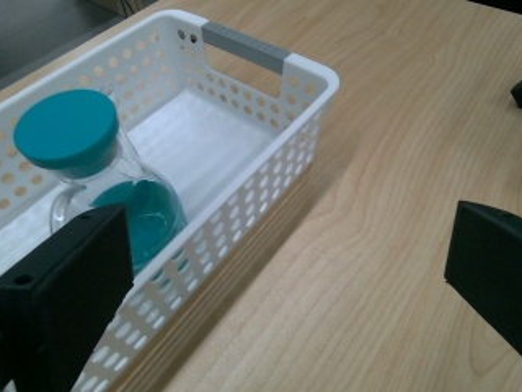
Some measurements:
Width of the teal lid greater than 70 millimeters?
No
